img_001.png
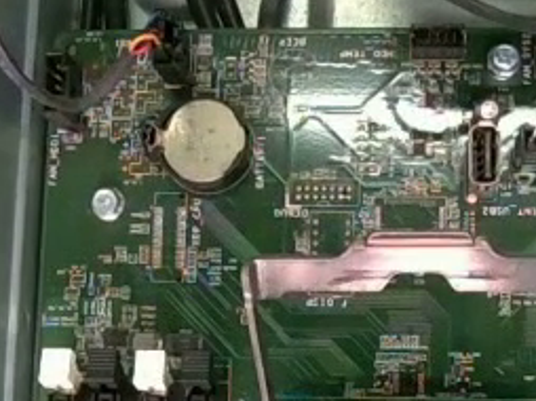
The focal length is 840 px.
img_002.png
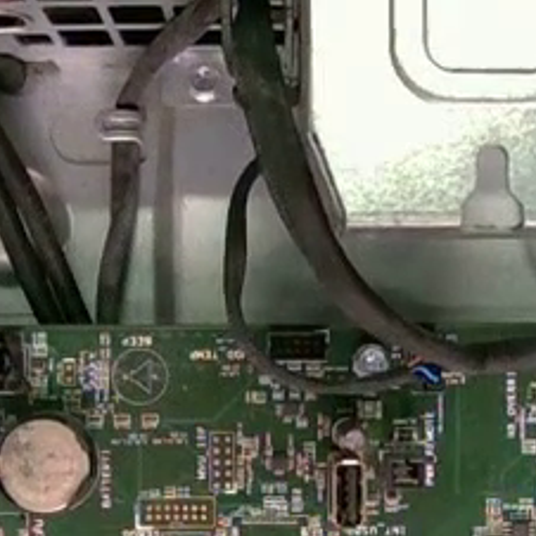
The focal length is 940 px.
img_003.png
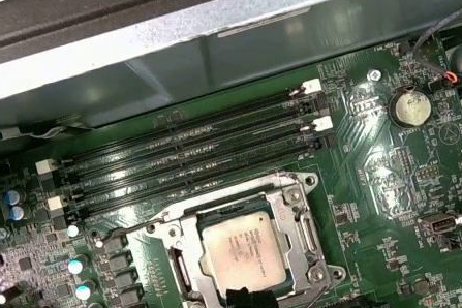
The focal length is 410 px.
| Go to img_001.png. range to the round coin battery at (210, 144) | 19 cm. |
